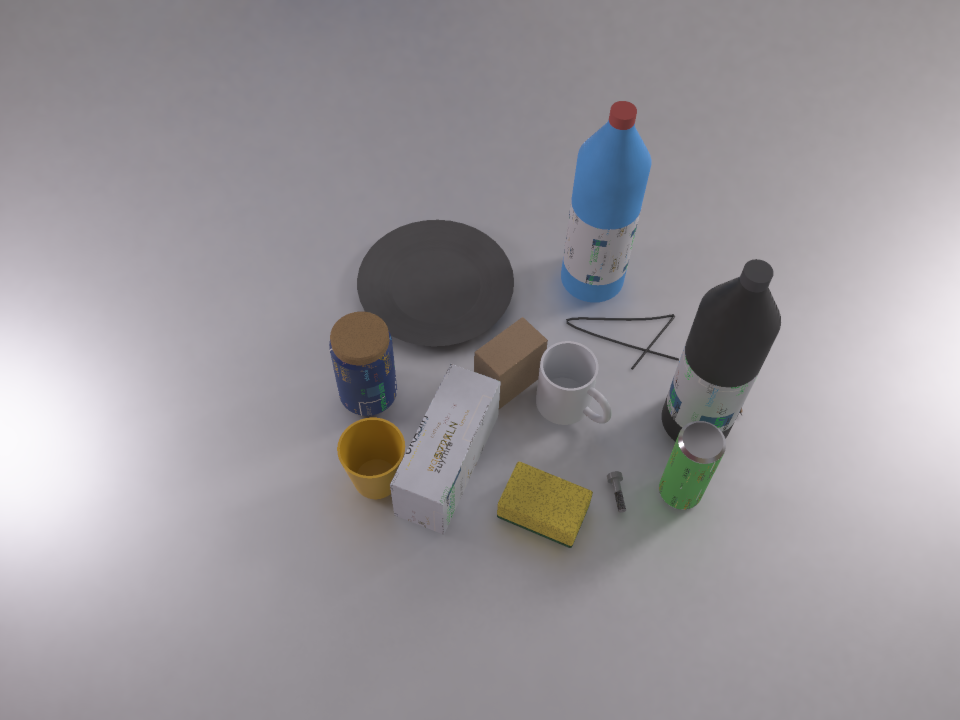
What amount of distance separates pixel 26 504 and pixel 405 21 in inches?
38.09

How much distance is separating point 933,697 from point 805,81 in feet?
3.157

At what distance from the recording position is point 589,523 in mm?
1181

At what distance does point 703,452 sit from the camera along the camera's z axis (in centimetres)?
108.4

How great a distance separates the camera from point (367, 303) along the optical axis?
4.351 feet

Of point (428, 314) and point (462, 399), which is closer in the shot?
point (462, 399)

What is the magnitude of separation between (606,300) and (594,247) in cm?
12.1

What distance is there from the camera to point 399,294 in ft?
4.427

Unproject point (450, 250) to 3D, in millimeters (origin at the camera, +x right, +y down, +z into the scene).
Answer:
(-41, -154, 1389)

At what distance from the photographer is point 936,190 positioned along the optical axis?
1472mm

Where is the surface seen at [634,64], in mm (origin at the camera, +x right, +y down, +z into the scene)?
(250, -479, 1605)

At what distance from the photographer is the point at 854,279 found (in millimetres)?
1381

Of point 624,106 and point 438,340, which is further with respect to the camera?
point 438,340

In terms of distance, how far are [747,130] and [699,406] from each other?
1.900 feet

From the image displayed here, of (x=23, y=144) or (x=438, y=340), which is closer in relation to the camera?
(x=438, y=340)

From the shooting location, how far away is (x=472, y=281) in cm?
136.3

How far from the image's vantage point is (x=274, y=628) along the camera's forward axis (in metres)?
1.108
